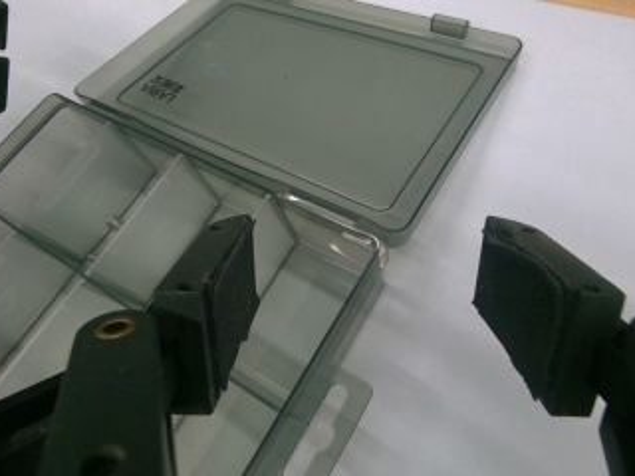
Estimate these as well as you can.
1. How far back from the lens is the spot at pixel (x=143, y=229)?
18.4 centimetres
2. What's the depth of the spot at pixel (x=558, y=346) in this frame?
7.3 centimetres
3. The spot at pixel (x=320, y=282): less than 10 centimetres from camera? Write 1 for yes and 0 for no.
0
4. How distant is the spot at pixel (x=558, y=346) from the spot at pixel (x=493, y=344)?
9.8 centimetres
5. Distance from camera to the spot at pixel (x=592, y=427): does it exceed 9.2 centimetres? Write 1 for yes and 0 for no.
1
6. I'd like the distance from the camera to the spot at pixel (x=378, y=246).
15.1 centimetres
